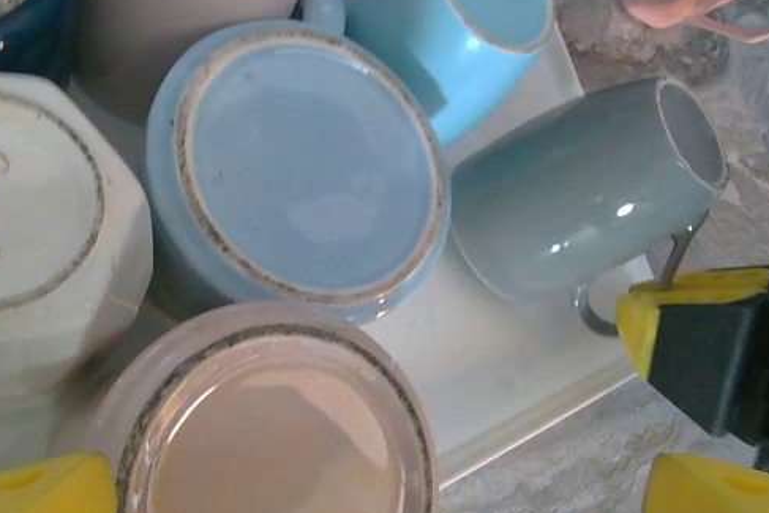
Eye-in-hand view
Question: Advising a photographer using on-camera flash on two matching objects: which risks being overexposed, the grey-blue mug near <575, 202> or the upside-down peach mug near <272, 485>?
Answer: the upside-down peach mug

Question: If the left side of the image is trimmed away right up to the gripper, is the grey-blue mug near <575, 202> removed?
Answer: no

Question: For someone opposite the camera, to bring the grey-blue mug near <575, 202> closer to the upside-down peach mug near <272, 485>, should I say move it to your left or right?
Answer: right

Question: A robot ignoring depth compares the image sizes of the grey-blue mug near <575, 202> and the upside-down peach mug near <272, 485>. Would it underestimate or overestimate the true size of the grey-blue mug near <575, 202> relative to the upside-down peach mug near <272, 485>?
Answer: underestimate

